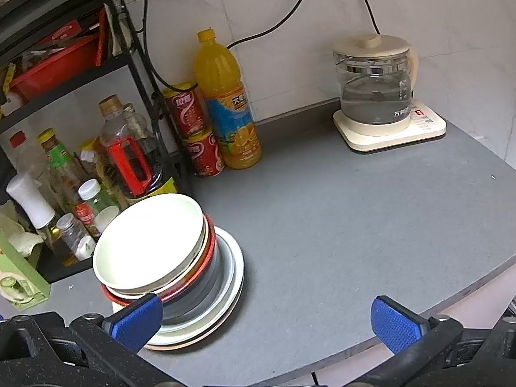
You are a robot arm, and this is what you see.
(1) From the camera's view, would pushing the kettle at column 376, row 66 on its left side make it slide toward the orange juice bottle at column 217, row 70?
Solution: no
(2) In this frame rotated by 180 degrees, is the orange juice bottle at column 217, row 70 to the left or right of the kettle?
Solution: right
